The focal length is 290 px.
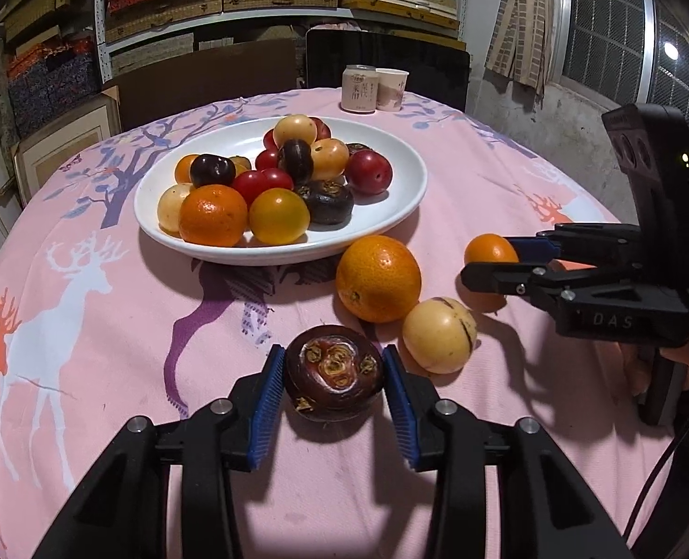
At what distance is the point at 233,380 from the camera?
0.435ft

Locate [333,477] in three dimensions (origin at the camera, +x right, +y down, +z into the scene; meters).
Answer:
(-0.004, 0.087, 0.104)

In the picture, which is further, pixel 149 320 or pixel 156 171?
pixel 156 171

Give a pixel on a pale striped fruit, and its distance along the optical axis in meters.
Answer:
(439,334), 0.128 meters

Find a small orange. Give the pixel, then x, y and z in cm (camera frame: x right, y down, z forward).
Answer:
[488, 250], at (9.0, -1.8, 16.2)

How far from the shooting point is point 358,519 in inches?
3.57

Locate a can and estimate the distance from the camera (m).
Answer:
(359,89), 0.424 m

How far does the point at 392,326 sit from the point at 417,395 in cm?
7.8

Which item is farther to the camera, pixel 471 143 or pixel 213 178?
pixel 471 143

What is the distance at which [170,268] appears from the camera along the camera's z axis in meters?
0.181

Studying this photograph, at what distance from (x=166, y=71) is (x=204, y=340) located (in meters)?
1.324

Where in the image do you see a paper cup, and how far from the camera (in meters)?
(392,89), 0.451 meters

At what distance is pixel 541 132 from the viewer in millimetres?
1126

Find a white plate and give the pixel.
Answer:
(397, 199)

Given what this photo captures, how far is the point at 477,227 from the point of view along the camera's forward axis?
0.233m

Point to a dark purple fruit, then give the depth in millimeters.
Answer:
(334, 372), 104 millimeters

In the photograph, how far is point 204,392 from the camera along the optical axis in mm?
125

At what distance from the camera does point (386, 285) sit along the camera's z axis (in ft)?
0.451

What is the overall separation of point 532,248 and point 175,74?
1.379 metres

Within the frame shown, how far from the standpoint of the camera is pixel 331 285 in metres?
0.181

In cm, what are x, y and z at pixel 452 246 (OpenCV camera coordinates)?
(8.4, -2.6, 21.2)

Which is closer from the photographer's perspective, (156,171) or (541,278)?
(541,278)

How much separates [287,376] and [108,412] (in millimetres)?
112
